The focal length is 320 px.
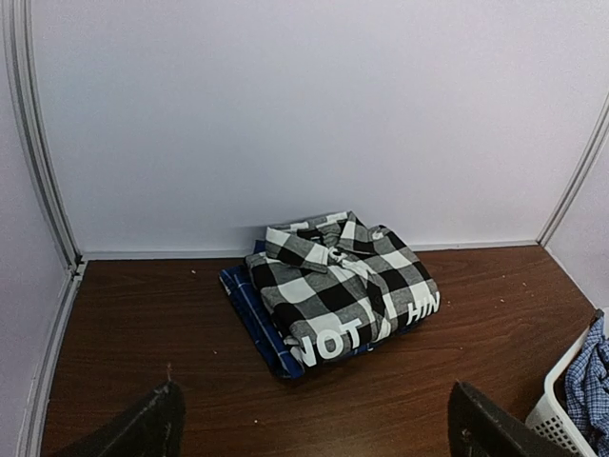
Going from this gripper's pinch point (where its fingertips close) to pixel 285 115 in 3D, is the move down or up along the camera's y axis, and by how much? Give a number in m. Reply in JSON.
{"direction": "up", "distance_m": 0.234}

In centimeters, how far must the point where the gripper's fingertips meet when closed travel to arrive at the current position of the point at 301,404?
30.9

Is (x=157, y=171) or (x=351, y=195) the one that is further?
(x=351, y=195)

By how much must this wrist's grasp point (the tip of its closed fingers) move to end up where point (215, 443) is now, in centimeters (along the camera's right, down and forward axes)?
(-11.2, 18.1, 21.1)

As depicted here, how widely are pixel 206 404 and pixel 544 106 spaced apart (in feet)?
2.67

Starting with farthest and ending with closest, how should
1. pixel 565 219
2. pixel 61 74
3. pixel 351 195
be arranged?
1. pixel 565 219
2. pixel 351 195
3. pixel 61 74

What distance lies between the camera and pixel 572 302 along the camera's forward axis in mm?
585

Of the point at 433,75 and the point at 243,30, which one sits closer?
the point at 243,30

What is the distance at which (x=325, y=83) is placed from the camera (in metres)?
0.43

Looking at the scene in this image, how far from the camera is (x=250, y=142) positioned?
1.512 ft

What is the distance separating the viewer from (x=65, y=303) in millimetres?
405

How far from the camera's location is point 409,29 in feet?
1.30

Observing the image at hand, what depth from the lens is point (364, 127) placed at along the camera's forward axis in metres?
0.49

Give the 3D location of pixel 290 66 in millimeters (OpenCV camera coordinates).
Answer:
(-30, -241, 403)

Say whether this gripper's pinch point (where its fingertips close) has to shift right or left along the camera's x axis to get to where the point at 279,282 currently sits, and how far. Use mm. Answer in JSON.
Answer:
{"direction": "left", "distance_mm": 46}

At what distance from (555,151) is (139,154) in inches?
34.58

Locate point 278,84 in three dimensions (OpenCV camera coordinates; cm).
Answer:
(-4.8, -21.8, 41.6)

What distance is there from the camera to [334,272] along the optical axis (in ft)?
1.43

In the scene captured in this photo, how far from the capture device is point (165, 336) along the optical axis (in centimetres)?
40.1

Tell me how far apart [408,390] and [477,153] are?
458 mm

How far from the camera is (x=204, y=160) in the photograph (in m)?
0.46

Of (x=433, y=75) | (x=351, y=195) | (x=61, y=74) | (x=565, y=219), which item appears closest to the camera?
(x=61, y=74)

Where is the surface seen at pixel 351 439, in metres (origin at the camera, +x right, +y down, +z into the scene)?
(0.047, 0.242, 0.332)

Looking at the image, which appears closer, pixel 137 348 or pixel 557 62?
pixel 137 348

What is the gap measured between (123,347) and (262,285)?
218 mm

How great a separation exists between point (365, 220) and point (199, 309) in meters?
0.34

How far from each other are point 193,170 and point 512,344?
2.015ft
